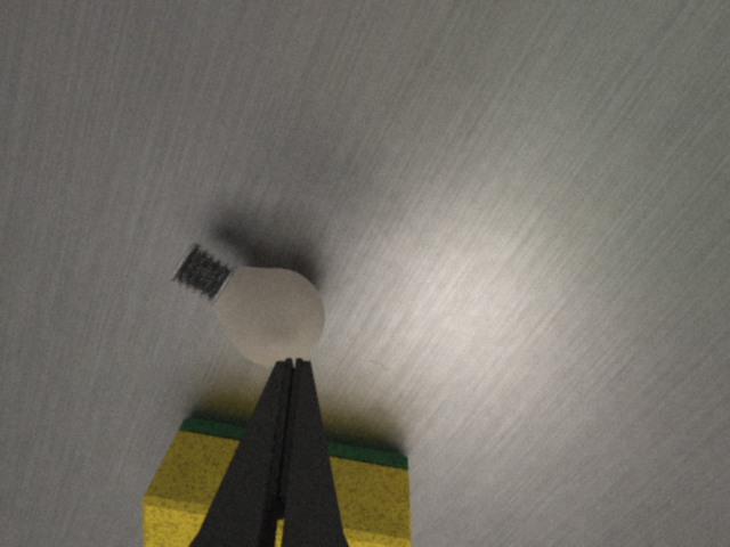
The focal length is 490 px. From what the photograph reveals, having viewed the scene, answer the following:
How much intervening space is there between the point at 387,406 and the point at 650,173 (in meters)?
0.113

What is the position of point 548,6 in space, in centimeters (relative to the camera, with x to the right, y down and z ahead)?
(4.5, -6.5, 12.0)

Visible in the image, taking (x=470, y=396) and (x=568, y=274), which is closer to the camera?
(x=568, y=274)

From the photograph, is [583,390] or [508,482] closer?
[583,390]

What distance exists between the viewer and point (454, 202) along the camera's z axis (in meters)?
0.144

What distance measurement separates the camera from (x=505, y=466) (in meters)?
0.191

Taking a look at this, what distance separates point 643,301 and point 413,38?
106mm

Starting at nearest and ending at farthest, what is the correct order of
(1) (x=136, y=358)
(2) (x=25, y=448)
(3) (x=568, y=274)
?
(3) (x=568, y=274)
(1) (x=136, y=358)
(2) (x=25, y=448)

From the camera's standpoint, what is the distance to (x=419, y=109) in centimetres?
13.3

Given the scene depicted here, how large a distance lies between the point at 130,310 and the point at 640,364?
0.172 metres

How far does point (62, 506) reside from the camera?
21.5cm

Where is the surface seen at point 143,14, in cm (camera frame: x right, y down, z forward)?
(-5.6, -6.6, 12.6)

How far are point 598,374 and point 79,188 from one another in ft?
0.580

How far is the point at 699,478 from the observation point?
7.42 inches

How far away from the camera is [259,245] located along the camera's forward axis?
0.153 metres

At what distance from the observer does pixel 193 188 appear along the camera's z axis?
5.75 inches

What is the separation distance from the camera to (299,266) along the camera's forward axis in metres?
0.156

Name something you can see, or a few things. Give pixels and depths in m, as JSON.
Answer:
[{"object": "bulb", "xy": [257, 305], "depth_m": 0.134}, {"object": "sponge", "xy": [207, 460], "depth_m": 0.171}]
